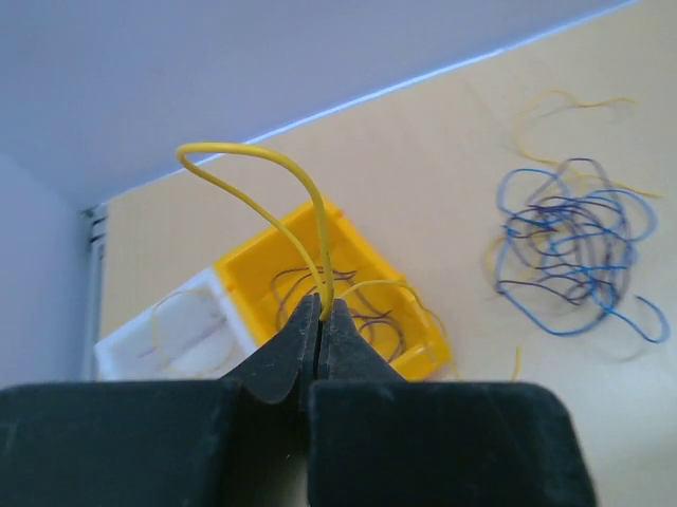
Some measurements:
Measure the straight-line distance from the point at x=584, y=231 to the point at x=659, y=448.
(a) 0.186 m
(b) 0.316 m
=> (a)
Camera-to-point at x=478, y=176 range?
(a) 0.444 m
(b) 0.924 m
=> (a)
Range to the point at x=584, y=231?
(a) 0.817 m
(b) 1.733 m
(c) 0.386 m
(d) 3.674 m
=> (c)
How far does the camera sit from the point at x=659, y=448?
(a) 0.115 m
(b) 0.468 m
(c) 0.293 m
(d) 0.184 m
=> (c)
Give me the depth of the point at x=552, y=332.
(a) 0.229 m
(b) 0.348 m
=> (b)
